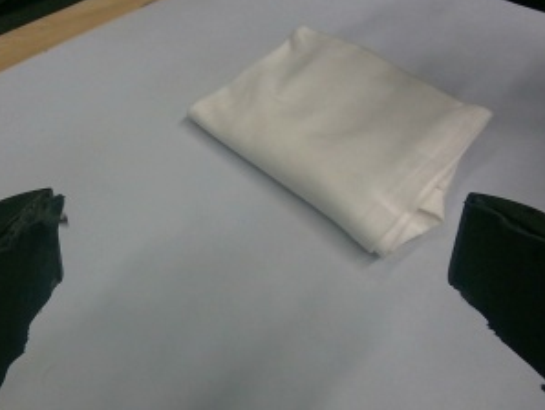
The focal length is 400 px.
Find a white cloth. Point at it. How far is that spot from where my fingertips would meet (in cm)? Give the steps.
Where the fingertips would meet: at (251, 217), depth ≈ 11.4 cm
White cloth: at (355, 134), depth ≈ 26.8 cm
Ahead = object depth - fingertip depth = 26.8 - 11.4 = 15.4 cm
Right of the fingertips ≈ 8.4 cm
Down from the fingertips ≈ -4.5 cm
Total distance = √(ahead² + right² + down²) = √(15.4² + 8.4² + (-4.5)²) = 18.1 cm
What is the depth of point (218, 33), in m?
0.393
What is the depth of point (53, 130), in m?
0.311
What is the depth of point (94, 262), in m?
0.240
